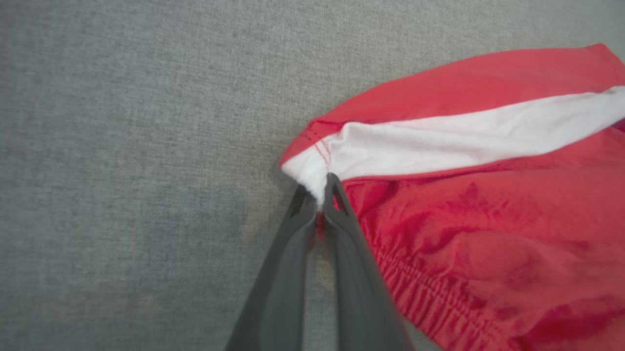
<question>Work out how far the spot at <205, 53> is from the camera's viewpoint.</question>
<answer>4.1 inches.</answer>
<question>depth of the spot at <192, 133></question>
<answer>4.0 inches.</answer>
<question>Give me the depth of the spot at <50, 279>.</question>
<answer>3.3 inches.</answer>
